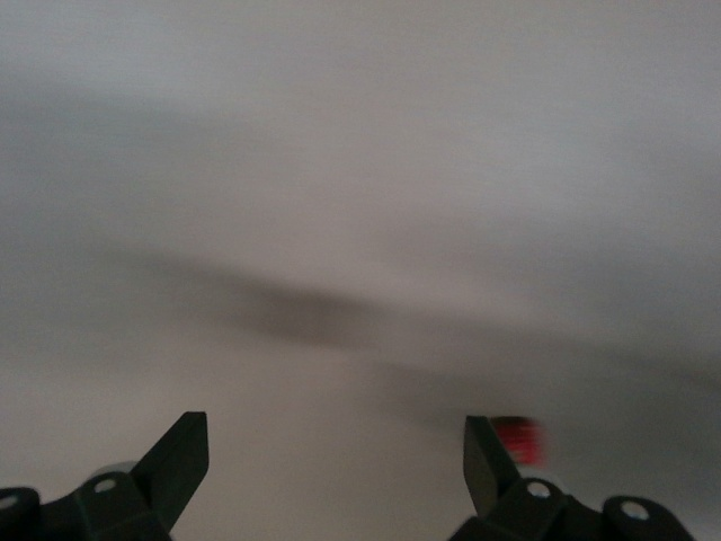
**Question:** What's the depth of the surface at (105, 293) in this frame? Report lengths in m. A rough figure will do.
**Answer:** 0.23m from the camera.

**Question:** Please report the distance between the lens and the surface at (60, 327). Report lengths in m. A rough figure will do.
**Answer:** Looks like 0.24m.

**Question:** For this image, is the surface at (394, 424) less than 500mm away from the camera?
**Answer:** Yes

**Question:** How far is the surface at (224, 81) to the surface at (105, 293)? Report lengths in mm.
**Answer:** Roughly 127mm.

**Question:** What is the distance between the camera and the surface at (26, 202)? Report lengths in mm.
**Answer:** Looks like 219mm.

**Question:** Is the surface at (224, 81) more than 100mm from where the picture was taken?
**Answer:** Yes

